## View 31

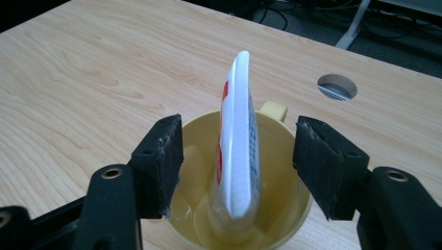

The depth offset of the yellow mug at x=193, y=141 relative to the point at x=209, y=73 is -16.7 centimeters.
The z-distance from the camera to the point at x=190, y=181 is 17.2 centimeters.
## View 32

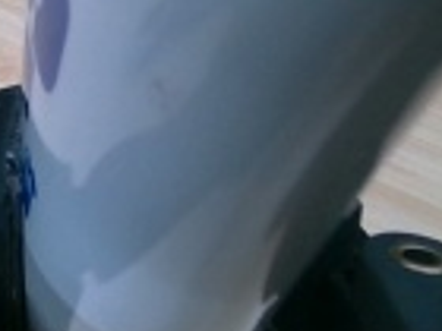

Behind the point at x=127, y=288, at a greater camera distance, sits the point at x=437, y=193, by 30.3 centimeters.
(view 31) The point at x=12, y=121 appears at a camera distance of 28.6 centimeters.
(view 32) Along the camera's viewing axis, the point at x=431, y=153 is 38.9 centimeters out.
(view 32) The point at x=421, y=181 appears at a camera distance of 37.5 centimeters.
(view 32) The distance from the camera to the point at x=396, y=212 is 36.0 centimeters.
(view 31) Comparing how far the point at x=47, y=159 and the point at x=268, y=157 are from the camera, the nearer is the point at x=268, y=157.
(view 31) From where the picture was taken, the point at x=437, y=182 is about 21.5 centimeters away.
